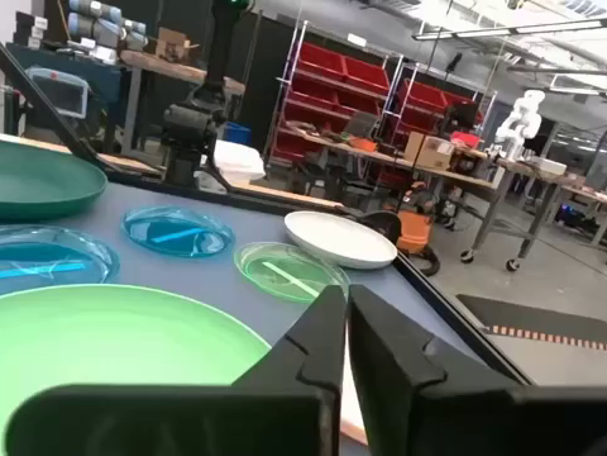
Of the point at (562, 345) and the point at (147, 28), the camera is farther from the point at (147, 28).
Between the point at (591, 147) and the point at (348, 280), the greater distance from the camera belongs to the point at (591, 147).
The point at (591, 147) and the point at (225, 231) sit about 5.93 m from each other.
